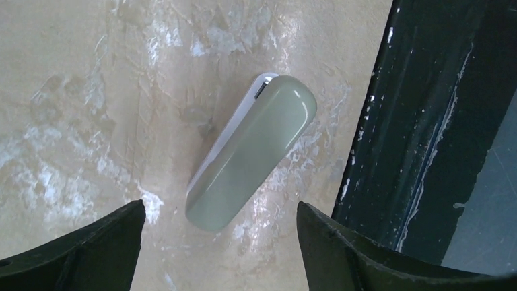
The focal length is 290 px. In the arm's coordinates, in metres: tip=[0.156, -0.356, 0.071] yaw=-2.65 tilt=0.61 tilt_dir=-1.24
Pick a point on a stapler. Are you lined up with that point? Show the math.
Stapler: pixel (252, 152)
Spot straight below the gripper: (218, 196)
Error right in the image ≈ 0.018 m
Error up in the image ≈ 0.027 m
Image right, in the arm's axes = (cos(yaw), sin(yaw)) = (cos(-2.65), sin(-2.65)) = (-0.882, -0.472)
Image up, in the arm's axes = (-sin(yaw), cos(yaw)) = (0.472, -0.882)
Move = error right × image right + error up × image up = 0.018 × (-0.882, -0.472) + 0.027 × (0.472, -0.882) = (-0.003, -0.032) m
Goal = tip + move = (0.156, -0.356) + (-0.003, -0.032) = (0.153, -0.388) m
Length of the move = √((-0.003)² + (-0.032)²) = 0.032 m
Lined up (within 0.02 m)? 0.032 ≥ 0.02, so no
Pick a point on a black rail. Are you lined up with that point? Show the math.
Black rail: pixel (417, 132)
Spot straight below the gripper: (218, 196)
Error right in the image ≈ 0.154 m
Error up in the image ≈ 0.030 m
Image right, in the arm's axes = (cos(yaw), sin(yaw)) = (cos(-2.65), sin(-2.65)) = (-0.882, -0.472)
Image up, in the arm's axes = (-sin(yaw), cos(yaw)) = (0.472, -0.882)
Move = error right × image right + error up × image up = 0.154 × (-0.882, -0.472) + 0.030 × (0.472, -0.882) = (-0.122, -0.099) m
Goal = tip + move = (0.156, -0.356) + (-0.122, -0.099) = (0.034, -0.455) m
Length of the move = √((-0.122)² + (-0.099)²) = 0.157 m
Lined up (within 0.02 m)? 0.157 ≥ 0.02, so no
